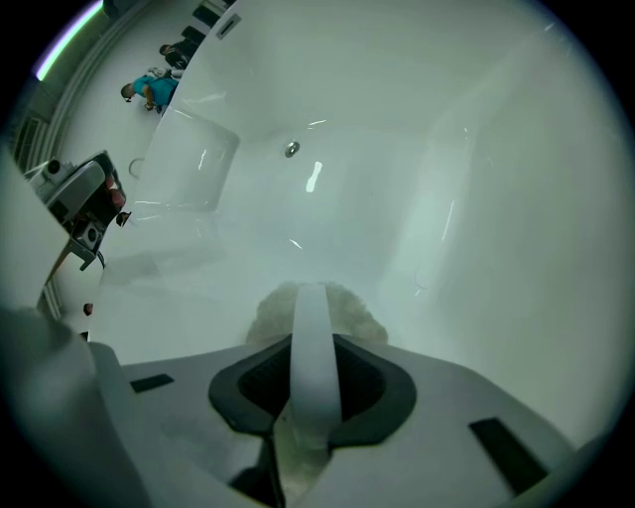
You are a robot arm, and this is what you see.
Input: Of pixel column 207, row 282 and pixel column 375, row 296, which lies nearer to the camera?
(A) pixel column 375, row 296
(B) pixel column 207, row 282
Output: (A) pixel column 375, row 296
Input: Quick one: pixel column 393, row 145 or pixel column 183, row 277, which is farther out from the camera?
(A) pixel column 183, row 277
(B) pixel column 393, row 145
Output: (A) pixel column 183, row 277
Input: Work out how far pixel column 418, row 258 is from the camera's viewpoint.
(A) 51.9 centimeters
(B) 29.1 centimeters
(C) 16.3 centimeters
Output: (B) 29.1 centimeters
